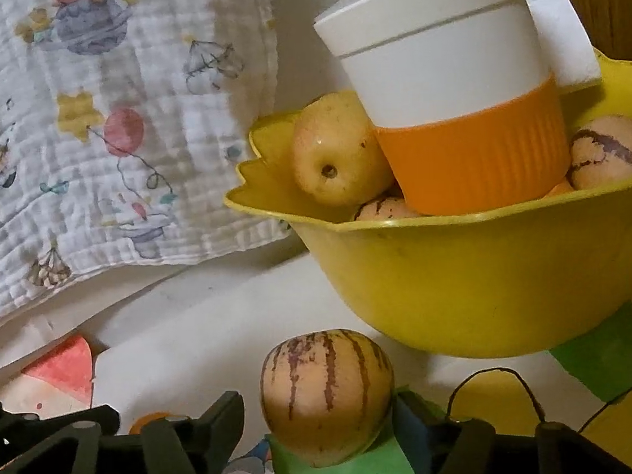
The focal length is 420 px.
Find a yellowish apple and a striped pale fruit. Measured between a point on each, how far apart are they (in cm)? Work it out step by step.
Yellowish apple: at (341, 166), depth ≈ 18.3 cm
Striped pale fruit: at (326, 387), depth ≈ 14.5 cm
Difference in the image plane ≈ 9.1 cm
Depth difference = 18.3 − 14.5 = 3.8 cm
Total distance = √(difference in the image plane² + depth difference²) = √(9.1² + 3.8²) = 9.9 cm
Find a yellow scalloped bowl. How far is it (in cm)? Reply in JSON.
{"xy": [514, 280], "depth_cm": 11.8}
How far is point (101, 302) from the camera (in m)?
0.281
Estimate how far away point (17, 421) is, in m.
0.161
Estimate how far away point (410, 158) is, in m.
0.150
